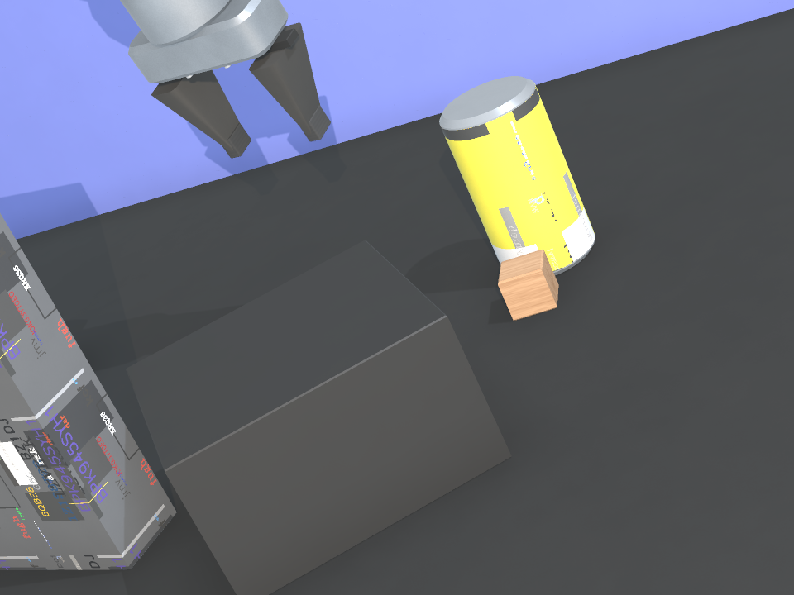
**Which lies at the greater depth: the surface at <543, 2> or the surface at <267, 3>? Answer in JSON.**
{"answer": "surface at <543, 2>"}

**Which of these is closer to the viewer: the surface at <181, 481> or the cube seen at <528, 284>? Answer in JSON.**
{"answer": "surface at <181, 481>"}

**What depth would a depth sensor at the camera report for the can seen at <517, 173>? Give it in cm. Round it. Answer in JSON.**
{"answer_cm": 91}

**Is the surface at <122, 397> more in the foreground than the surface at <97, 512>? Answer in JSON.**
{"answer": false}

